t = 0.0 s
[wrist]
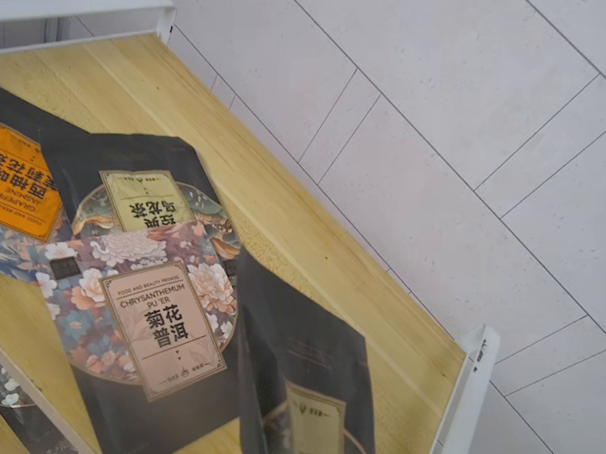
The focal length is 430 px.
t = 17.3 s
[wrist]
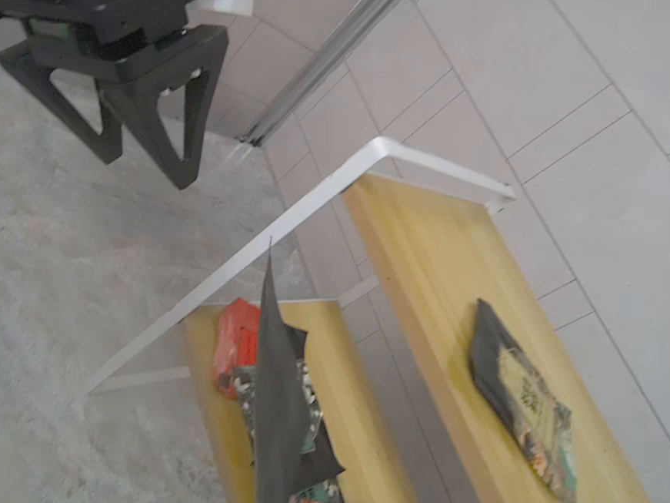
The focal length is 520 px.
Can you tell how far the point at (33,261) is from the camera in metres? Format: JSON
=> {"value_m": 0.492}
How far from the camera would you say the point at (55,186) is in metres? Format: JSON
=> {"value_m": 0.558}
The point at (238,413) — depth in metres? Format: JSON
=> {"value_m": 0.373}
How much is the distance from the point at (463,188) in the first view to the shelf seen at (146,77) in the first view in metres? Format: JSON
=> {"value_m": 0.330}
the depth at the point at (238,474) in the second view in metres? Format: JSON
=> {"value_m": 0.348}
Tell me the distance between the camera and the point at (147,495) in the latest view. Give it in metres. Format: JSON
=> {"value_m": 0.463}
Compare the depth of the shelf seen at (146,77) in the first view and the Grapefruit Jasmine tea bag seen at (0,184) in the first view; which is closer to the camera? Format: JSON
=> {"value": "Grapefruit Jasmine tea bag"}
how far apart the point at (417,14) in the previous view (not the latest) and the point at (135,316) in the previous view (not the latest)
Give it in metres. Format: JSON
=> {"value_m": 0.394}
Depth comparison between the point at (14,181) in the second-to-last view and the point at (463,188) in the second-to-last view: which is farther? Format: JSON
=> {"value": "point at (463,188) in the second-to-last view"}
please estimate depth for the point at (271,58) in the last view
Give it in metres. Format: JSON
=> {"value_m": 0.842}
